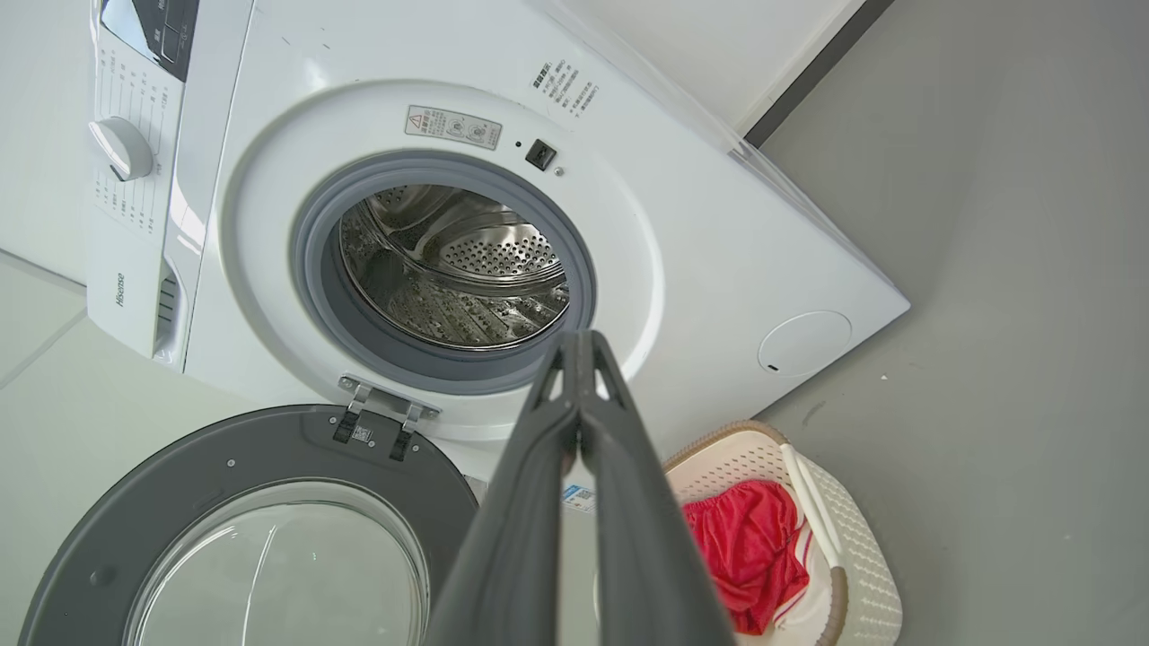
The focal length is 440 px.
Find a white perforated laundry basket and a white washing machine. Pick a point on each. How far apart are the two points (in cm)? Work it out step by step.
White perforated laundry basket: pixel (847, 613), depth ~ 34.0 cm
White washing machine: pixel (488, 182), depth ~ 42.5 cm
Difference in the image plane ~ 47.1 cm
Depth difference = 42.5 - 34.0 = 8.5 cm
Straight-line distance = sqrt(difference in the image plane**2 + depth difference**2) = sqrt(47.1**2 + 8.5**2) = 47.9 cm
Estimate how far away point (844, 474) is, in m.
0.54
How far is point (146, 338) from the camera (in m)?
0.53
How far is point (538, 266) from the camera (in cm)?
95.5
